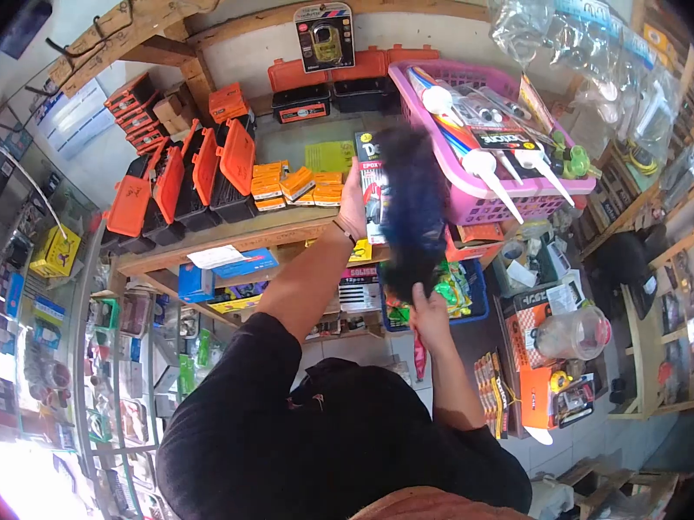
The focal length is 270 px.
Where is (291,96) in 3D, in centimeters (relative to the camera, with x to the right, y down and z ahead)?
(-14.2, -42.6, 58.6)

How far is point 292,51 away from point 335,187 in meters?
0.41

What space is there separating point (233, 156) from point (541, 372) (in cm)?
94.3

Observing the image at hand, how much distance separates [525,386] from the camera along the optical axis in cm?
65.3

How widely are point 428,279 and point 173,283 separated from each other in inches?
26.80

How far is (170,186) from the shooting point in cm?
39.1

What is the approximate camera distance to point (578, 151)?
26.1cm

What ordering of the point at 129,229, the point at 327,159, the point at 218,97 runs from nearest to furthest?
the point at 129,229 → the point at 218,97 → the point at 327,159

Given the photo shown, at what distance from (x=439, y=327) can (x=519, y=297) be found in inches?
20.31

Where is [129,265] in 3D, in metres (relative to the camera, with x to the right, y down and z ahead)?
(-0.483, 0.009, 0.449)

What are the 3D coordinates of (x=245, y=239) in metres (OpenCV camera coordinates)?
(-0.191, -0.039, 0.476)

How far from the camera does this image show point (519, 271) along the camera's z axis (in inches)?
27.99

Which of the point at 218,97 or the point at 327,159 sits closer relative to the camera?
the point at 218,97

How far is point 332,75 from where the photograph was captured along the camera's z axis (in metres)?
0.56

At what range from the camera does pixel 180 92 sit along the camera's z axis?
18.62 inches

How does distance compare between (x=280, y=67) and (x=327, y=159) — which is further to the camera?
(x=327, y=159)

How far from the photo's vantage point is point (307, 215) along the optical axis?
1.551ft

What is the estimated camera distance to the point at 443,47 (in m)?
0.49

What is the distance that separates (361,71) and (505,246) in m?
0.69

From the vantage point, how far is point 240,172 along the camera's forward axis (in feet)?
1.29

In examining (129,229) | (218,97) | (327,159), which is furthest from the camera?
(327,159)

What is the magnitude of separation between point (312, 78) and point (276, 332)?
605 mm
